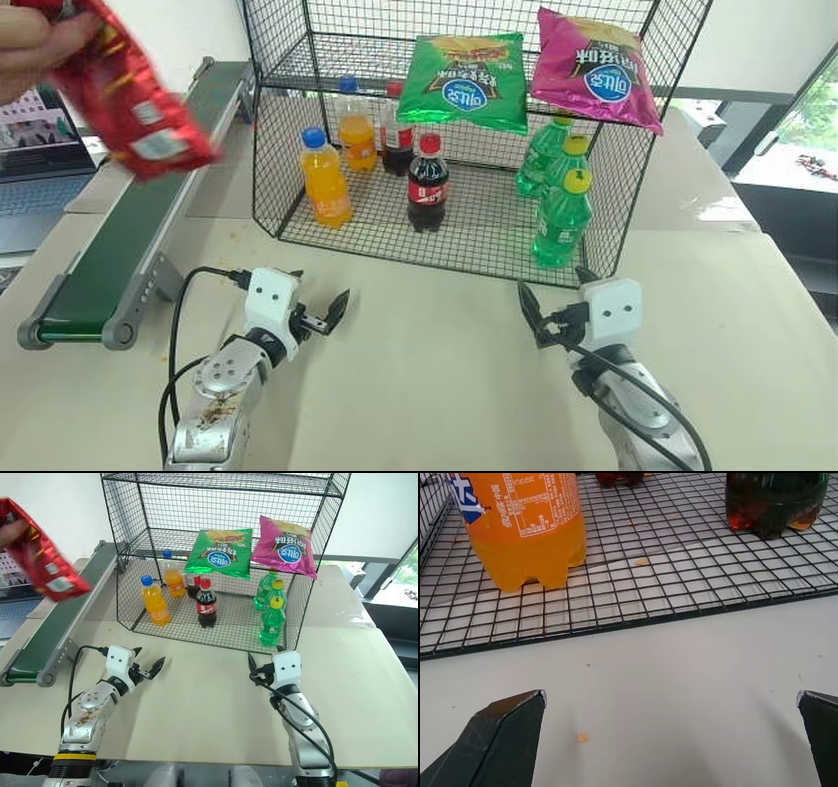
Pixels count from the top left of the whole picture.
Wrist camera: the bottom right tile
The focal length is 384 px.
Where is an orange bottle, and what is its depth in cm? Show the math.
Position in the image: (517, 519)
Endpoints: (463, 522), (580, 514)
Size in the image = sqrt((580 - 463)**2 + (522 - 514)**2) = 117 px
True size ~ 6.2 cm
Distance from the camera = focal length * true size / size in the image = 384 * 6.2 / 117 = 20.3 cm
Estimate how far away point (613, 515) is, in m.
0.302
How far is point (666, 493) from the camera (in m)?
0.335
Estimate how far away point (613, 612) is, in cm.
20.6
